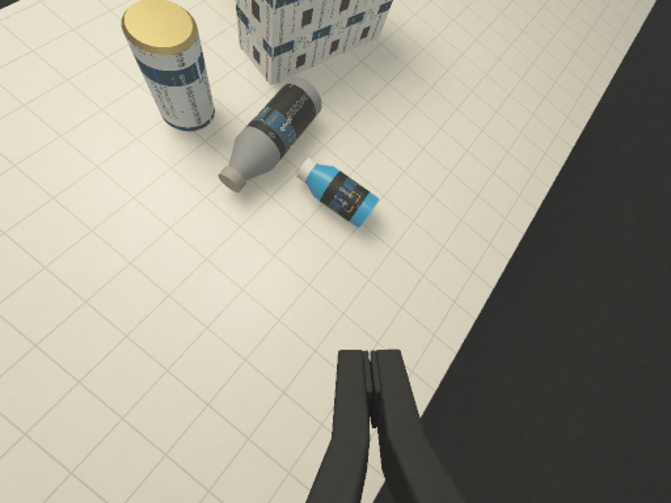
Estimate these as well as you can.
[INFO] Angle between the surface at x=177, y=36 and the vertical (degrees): 89
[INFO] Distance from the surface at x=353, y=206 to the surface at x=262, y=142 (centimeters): 12.9
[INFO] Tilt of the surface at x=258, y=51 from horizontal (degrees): 90
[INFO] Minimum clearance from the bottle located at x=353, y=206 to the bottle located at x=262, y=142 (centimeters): 2.8
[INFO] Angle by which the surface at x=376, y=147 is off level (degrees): 0
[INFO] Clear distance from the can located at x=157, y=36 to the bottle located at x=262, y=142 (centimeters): 5.1
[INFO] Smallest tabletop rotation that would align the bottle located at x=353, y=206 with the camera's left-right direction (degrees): 33
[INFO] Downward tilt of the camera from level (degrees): 70
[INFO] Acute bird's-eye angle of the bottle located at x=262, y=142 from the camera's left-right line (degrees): 59
